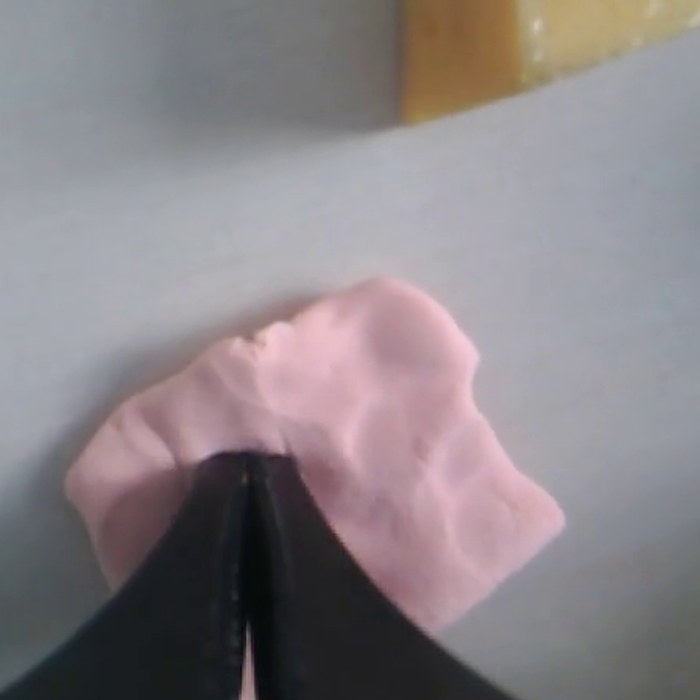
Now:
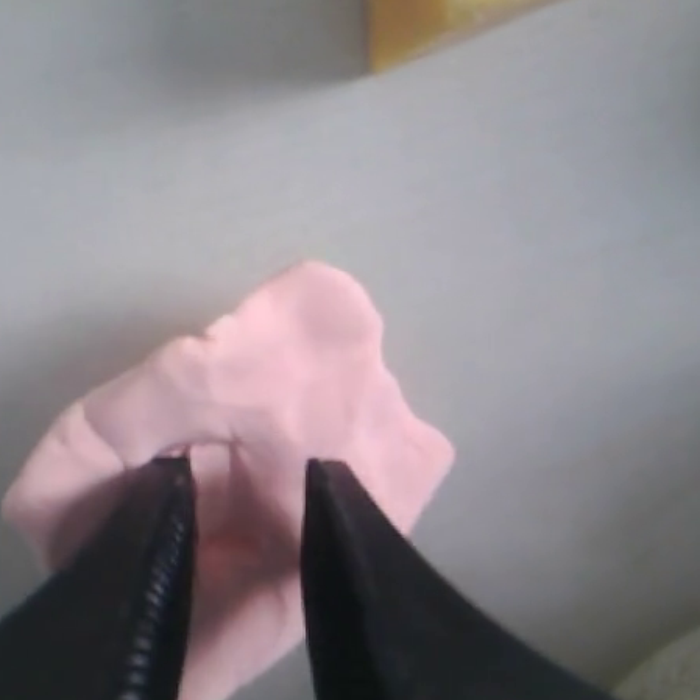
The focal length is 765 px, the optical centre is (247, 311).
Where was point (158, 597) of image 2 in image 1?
on the gripper
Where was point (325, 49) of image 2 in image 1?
[353, 91]
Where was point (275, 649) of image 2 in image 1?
out of view
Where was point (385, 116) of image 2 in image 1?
[418, 170]
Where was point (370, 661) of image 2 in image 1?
on the gripper
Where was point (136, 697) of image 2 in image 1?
on the gripper
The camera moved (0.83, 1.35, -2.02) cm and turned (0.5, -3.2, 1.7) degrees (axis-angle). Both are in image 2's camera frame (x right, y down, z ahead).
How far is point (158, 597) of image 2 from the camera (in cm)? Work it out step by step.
Same point in image 1: it moves with the camera, so can't triangulate
Depth by eye ≈ 8.3 cm
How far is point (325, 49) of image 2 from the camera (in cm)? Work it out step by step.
Same point in image 1: (353, 91)
Lens distortion: small
With the camera's turn undone = (353, 91) rotated by (-0.5, 3.2, -1.7) degrees = (390, 93)
Disparity in x = 390 − 325 = 65 px
Pixels from centre = 390 − 247 = 143 px
Depth = (focal length × move right − pixels from centre × move ahead) / disparity = (765 × 0.83 − 143 × (-2.02)) / 65 = (634.95 − (-288.86)) / 65 = 923.81 / 65 = 14.2 cm
